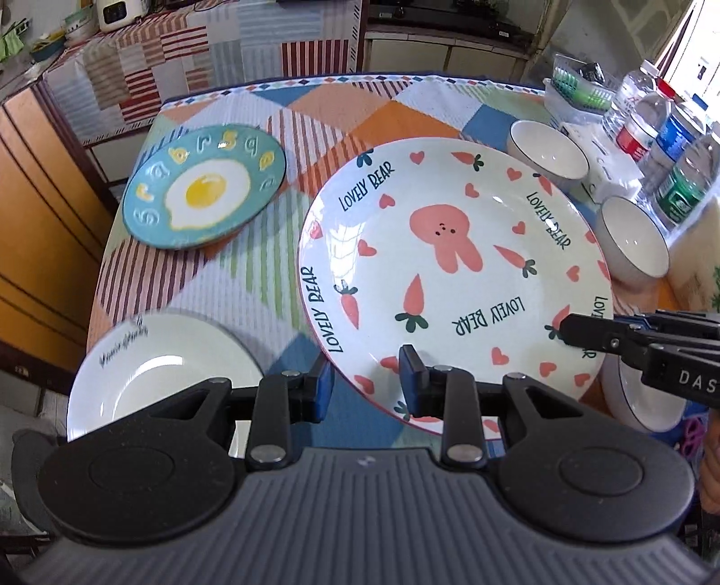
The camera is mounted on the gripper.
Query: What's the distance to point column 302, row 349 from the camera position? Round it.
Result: 28 cm
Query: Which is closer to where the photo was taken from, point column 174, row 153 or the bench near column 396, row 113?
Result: point column 174, row 153
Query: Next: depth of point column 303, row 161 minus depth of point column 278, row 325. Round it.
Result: 11 cm
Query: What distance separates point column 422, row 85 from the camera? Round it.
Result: 52 cm
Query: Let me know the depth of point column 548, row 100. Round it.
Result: 51 cm
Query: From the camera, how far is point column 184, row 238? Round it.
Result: 31 cm
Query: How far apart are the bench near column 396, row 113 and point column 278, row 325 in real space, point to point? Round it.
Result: 36 cm
